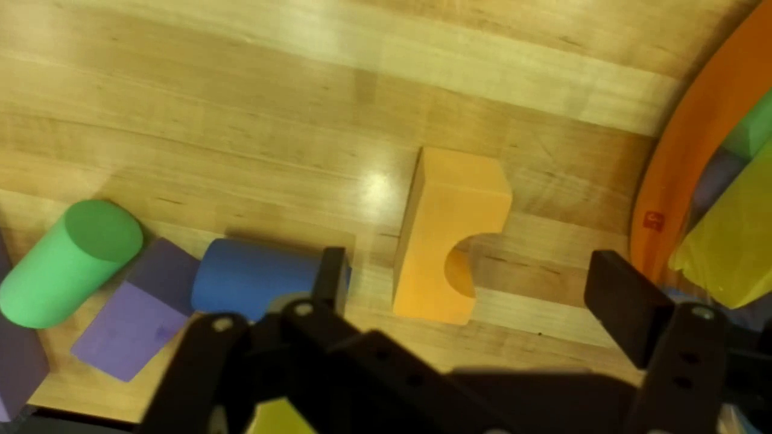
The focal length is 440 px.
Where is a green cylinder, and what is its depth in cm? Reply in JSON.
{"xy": [70, 262], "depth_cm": 21.0}
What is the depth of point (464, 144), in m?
0.212
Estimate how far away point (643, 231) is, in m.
0.211
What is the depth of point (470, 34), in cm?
18.7
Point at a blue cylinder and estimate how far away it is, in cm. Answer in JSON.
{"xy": [256, 277], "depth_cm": 21.6}
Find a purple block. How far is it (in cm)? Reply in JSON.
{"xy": [129, 331], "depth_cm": 23.3}
